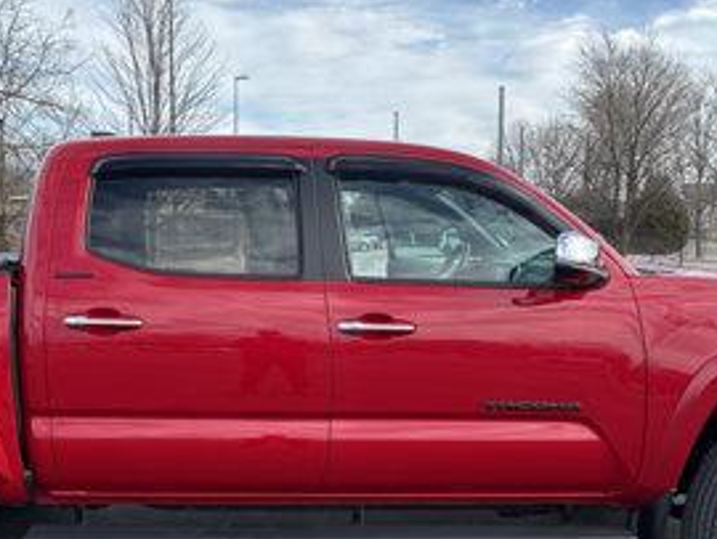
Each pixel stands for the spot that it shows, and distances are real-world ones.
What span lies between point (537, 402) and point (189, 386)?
136 centimetres

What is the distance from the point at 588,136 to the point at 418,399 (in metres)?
29.5

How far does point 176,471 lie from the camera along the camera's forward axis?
3.37 m

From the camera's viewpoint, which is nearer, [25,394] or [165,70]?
[25,394]

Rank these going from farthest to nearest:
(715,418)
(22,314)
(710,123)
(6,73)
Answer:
(710,123) > (6,73) > (715,418) > (22,314)

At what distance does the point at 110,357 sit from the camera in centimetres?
329

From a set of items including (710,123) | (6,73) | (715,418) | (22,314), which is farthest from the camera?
(710,123)

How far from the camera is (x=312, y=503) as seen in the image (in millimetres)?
3546

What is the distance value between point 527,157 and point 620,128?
11.8m

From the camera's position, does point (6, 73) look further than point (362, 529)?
Yes

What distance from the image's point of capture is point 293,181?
3618 millimetres

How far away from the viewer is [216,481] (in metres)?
3.42

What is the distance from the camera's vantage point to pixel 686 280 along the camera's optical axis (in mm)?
3711

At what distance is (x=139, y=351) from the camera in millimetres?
3299

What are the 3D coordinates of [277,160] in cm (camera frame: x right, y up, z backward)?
(-34, 43, -364)

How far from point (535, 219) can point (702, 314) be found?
29.4 inches

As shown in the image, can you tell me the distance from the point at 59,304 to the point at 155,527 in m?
1.02

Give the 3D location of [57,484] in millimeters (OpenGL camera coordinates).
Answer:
(-1198, -852, -3370)

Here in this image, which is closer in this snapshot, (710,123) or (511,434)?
(511,434)

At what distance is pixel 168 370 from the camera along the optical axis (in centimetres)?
333

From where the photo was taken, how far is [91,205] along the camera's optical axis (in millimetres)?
3493

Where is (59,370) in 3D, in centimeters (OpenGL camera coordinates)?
(-114, -38, -329)

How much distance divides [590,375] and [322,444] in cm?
108
